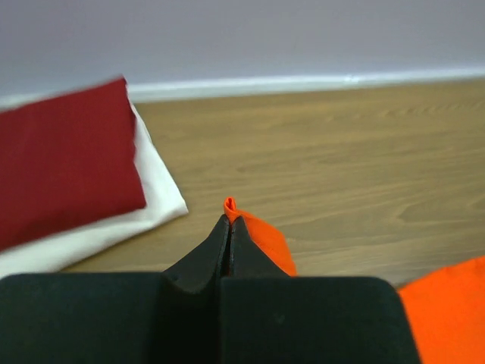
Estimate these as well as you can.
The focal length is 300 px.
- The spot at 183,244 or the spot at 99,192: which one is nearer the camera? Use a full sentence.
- Between the spot at 183,244 and the spot at 99,192, the one more in the foreground is the spot at 99,192.
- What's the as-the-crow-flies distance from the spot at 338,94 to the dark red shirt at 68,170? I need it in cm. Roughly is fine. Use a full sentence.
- Between the spot at 338,94 and the dark red shirt at 68,170, the distance is 40 centimetres.
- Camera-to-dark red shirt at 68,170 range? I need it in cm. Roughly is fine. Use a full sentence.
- The dark red shirt at 68,170 lies at roughly 31 centimetres from the camera.
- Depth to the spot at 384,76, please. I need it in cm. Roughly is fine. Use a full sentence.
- The camera's distance to the spot at 384,76 comes out to 51 centimetres.
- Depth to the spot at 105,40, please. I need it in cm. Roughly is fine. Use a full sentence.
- The spot at 105,40 lies at roughly 40 centimetres from the camera.
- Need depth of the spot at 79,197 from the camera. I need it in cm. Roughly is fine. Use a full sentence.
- By my estimate, the spot at 79,197 is 29 centimetres from the camera.
